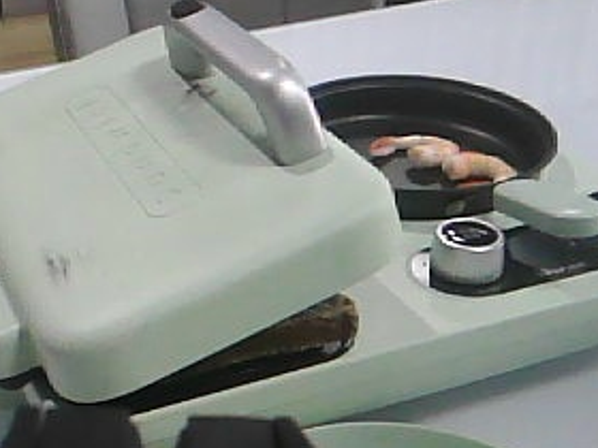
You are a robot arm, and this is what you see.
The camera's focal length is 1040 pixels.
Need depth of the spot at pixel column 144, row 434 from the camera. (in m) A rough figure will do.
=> In this image, the depth of the spot at pixel column 144, row 434 is roughly 0.42 meters.
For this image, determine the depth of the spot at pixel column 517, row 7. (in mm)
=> The camera sees the spot at pixel column 517, row 7 at a depth of 1085 millimeters.
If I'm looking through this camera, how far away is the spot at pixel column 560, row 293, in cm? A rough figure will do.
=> The z-distance from the camera to the spot at pixel column 560, row 293 is 51 centimeters.
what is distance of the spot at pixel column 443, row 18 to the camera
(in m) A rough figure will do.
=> From the viewpoint of this photo, the spot at pixel column 443, row 18 is 1.05 meters away.
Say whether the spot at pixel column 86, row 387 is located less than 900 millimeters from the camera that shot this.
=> Yes
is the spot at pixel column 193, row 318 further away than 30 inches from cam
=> No
